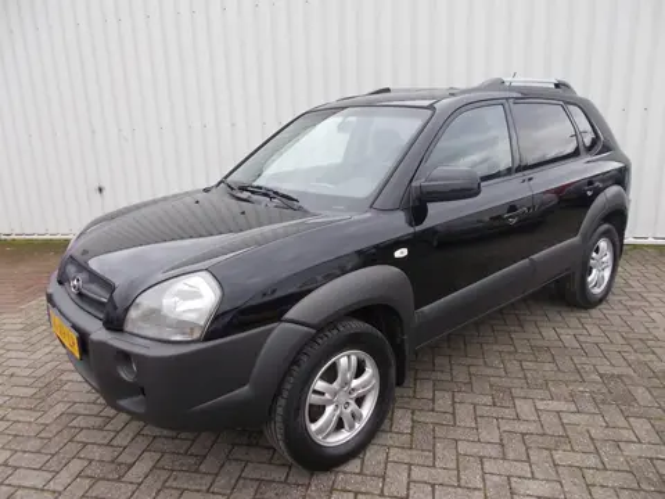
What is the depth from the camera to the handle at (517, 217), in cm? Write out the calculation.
Edge pixels: (504, 219), (531, 209)
True size across the view ~ 16.0 cm
Apparent size = sqrt((531 - 504)**2 + (219 - 209)**2) = 29 px
Focal length ~ 500 px
Depth = focal length * true size / apparent size = 500 * 16.0 / 29 = 275.9 cm
